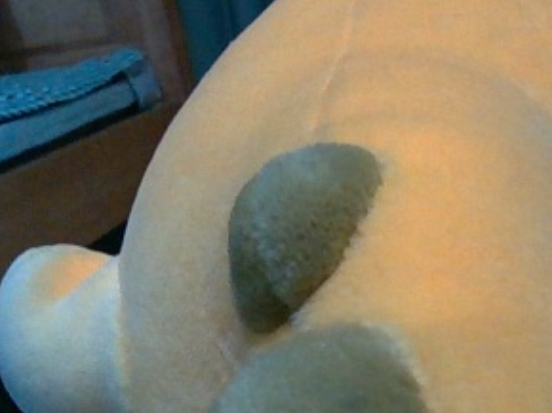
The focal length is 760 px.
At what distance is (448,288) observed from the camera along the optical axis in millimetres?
63

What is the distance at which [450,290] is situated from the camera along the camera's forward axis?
0.063 m

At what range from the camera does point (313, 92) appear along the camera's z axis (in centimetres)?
10.6

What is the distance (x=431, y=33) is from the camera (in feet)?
0.392

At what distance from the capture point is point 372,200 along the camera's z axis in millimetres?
70

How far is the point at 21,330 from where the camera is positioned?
0.157m

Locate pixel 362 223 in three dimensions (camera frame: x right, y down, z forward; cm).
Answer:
(0.8, 0.2, 6.9)

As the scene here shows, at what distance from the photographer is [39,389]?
15.1cm

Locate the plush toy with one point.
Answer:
[423,273]

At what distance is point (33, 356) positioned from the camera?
152mm

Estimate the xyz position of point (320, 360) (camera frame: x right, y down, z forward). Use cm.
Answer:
(0.4, 1.2, 5.9)
